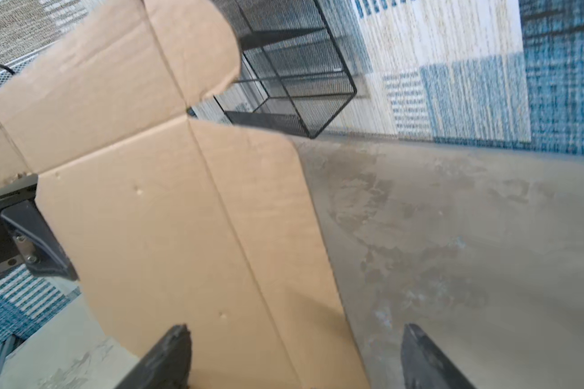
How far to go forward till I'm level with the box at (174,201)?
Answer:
about 6.6 cm
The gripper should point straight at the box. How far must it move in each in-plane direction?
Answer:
left 5.7 cm; up 0.8 cm
